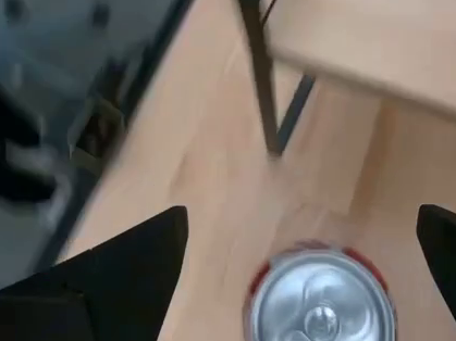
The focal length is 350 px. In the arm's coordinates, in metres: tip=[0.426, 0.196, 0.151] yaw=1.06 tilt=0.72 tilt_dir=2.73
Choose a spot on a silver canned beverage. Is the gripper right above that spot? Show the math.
Silver canned beverage: at (318, 302)
Where the gripper would land: (306, 257)
Error right in the image ≈ 0.003 m
Error up in the image ≈ -0.027 m
Image right, in the arm's axes = (cos(yaw), sin(yaw)) = (cos(1.06), sin(1.06)) = (0.489, 0.872)
Image up, in the arm's axes = (-sin(yaw), cos(yaw)) = (-0.872, 0.489)
Move = error right * image right + error up * image up = 0.003 * (0.489, 0.872) + (-0.027) * (-0.872, 0.489) = (0.025, -0.011) m
Target = tip + move = (0.426, 0.196) + (0.025, -0.011) = (0.451, 0.185) m
Length of the move = sqrt(0.025^2 + (-0.011)^2) = 0.027 m
Lined up (within 0.02 m)? 0.027 >= 0.02, so no
